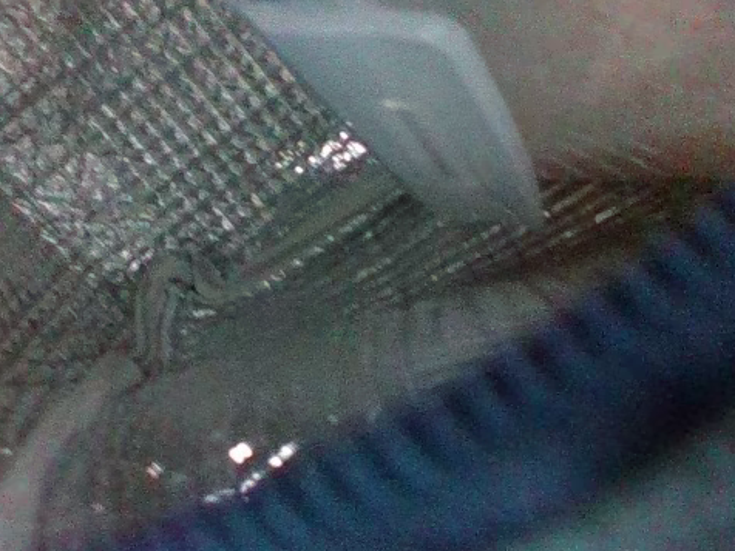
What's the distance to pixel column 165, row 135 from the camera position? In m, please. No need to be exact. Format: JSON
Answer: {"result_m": 0.25}
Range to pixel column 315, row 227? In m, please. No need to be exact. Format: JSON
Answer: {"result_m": 0.24}
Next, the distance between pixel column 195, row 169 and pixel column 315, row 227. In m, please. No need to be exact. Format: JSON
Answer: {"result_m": 0.04}
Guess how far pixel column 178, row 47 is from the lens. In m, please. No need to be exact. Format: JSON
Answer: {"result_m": 0.25}
